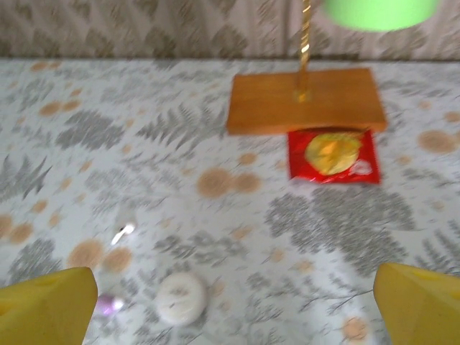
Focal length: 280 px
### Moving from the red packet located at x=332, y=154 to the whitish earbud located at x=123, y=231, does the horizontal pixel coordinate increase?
no

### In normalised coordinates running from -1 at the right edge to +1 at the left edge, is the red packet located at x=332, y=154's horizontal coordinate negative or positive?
negative

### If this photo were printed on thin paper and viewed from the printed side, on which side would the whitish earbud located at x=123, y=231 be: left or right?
left

